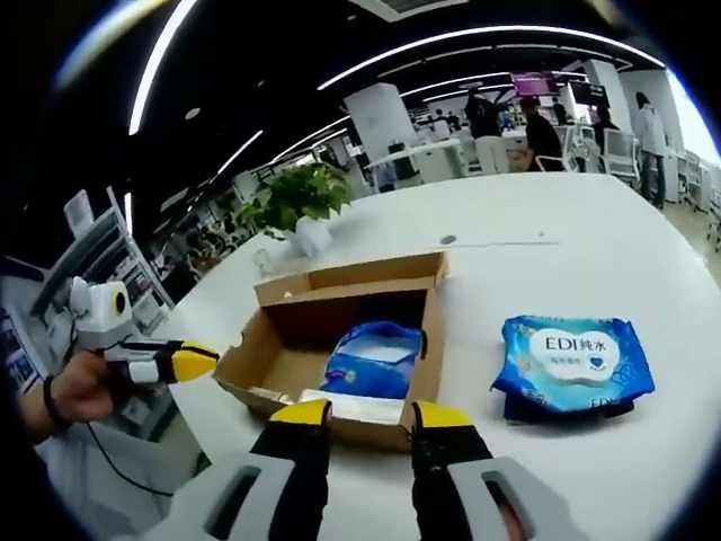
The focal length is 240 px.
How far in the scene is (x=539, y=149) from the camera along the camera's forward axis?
1635 millimetres

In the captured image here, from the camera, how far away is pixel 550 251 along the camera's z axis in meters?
0.34

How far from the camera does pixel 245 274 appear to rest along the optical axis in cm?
93.3

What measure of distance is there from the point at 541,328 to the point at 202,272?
597.4cm

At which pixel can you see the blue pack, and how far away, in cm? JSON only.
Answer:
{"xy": [373, 357], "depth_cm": 24.4}

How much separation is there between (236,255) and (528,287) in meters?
1.66

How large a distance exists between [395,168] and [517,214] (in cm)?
379.1

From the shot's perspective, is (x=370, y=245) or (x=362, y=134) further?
(x=362, y=134)

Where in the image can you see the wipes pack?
[573, 360]

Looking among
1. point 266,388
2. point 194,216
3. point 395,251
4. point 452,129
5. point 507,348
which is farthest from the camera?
point 194,216

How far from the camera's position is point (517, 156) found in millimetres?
2026

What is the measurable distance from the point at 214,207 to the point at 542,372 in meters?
6.88

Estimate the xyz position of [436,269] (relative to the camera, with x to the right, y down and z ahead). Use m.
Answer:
(0.112, -0.036, 0.394)

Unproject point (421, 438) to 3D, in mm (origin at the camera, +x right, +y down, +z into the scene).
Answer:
(19, 54, 74)

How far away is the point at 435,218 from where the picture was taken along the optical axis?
2.096ft

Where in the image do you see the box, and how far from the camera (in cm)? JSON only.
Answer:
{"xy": [338, 274], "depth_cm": 47.6}

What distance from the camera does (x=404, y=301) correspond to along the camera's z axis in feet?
0.89

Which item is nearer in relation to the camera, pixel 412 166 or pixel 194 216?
pixel 412 166

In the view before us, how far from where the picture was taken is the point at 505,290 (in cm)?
32.2

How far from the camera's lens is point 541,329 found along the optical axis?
0.680ft

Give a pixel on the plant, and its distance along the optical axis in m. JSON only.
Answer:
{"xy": [299, 197], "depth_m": 0.632}
